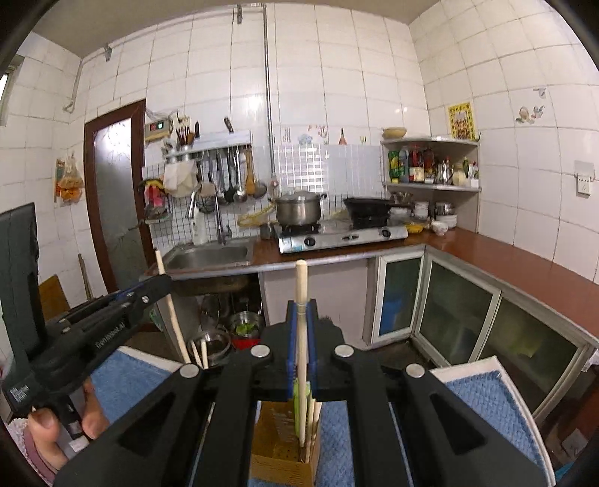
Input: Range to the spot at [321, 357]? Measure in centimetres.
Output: 7.8 centimetres
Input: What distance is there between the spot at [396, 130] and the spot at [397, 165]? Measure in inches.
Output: 10.1 inches
